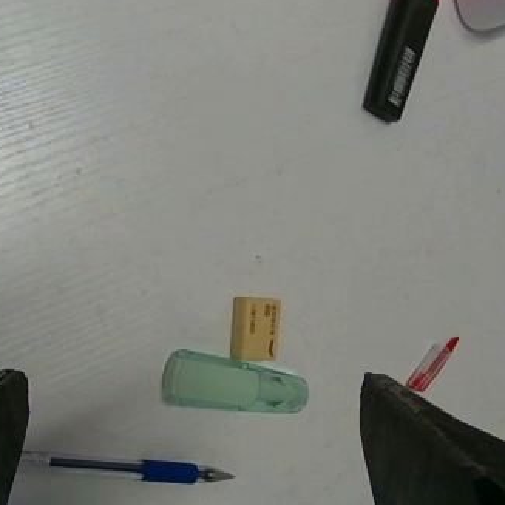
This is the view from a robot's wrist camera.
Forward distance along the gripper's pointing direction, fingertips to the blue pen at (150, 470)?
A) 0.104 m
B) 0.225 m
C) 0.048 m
C) 0.048 m
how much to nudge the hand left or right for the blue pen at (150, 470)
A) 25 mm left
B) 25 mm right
A) 25 mm left
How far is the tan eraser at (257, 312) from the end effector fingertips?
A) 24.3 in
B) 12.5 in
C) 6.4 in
C) 6.4 in
